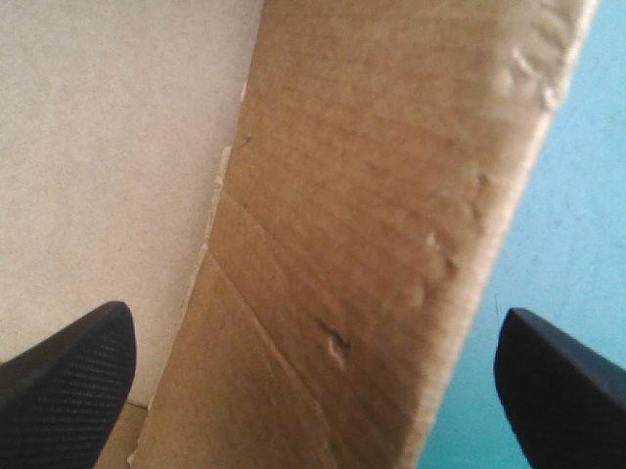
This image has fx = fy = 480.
Which is closer: point (34, 439), point (617, 281)? Point (34, 439)
In this picture, how far from the camera is point (57, 147)? Roughly is fine. About 7 in
What's the camera depth reading for point (31, 18)? Roughly is fine. About 7 in
Along the viewing direction, how far away is point (17, 327)? Roughly is fine. About 8 in
How far is point (505, 383) from me, looking through this camera? Roughly is fine. About 5 in
